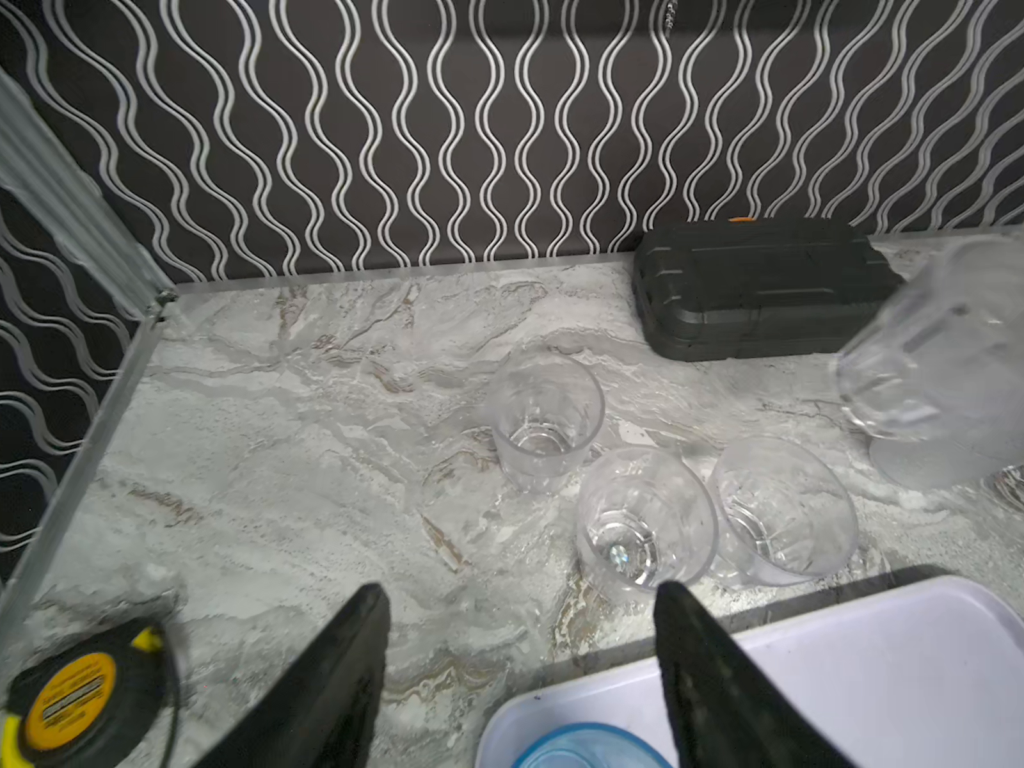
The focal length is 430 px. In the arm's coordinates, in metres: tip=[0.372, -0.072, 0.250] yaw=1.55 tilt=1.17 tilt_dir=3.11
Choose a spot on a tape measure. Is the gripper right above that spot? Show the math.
Tape measure: at (84, 702)
Spot straight below the gripper: (513, 699)
Gap right in the picture ≈ -0.242 m
Gap up in the picture ≈ -0.004 m
Picture right, in the arm's axes = (cos(yaw), sin(yaw)) = (cos(1.55), sin(1.55)) = (0.021, 1.000)
Picture up, in the arm's axes = (-sin(yaw), cos(yaw)) = (-1.000, 0.021)
Move = gap right × picture right + gap up × picture up = -0.242 × (0.021, 1.000) + (-0.004) × (-1.000, 0.021) = (-0.001, -0.242) m
Target = tip + move = (0.372, -0.072) + (-0.001, -0.242) = (0.371, -0.314) m
Length of the move = √((-0.001)² + (-0.242)²) = 0.242 m
Lined up (within 0.02 m)? 0.242 ≥ 0.02, so no
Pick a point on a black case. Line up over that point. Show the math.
Black case: at (771, 286)
Spot straight below the gripper: (513, 699)
Gap right in the picture ≈ 0.239 m
Gap up in the picture ≈ 0.294 m
Picture right, in the arm's axes = (cos(yaw), sin(yaw)) = (cos(1.55), sin(1.55)) = (0.021, 1.000)
Picture up, in the arm's axes = (-sin(yaw), cos(yaw)) = (-1.000, 0.021)
Move = gap right × picture right + gap up × picture up = 0.239 × (0.021, 1.000) + 0.294 × (-1.000, 0.021) = (-0.289, 0.245) m
Target = tip + move = (0.372, -0.072) + (-0.289, 0.245) = (0.083, 0.173) m
Length of the move = √((-0.289)² + 0.245²) = 0.379 m
Lined up before moving (within 0.02 m)? 0.379 ≥ 0.02, so no
